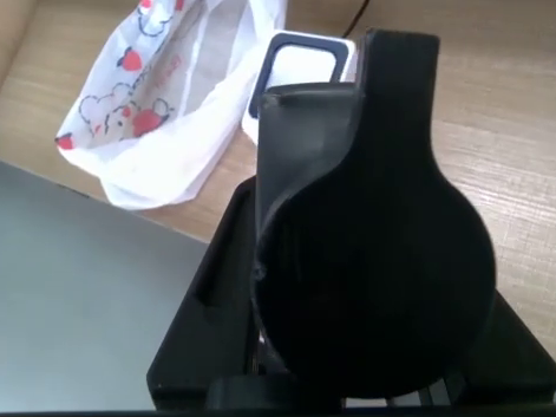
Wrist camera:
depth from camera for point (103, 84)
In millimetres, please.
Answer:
roughly 470 mm
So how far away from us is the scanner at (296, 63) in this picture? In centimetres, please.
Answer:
roughly 37.8 cm
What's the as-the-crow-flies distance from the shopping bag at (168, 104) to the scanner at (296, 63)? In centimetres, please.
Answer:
roughly 21.1 cm
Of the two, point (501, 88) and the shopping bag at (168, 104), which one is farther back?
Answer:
the shopping bag at (168, 104)
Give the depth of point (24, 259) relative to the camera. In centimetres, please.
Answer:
roughly 157.5 cm
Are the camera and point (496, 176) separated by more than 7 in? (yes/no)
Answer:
yes
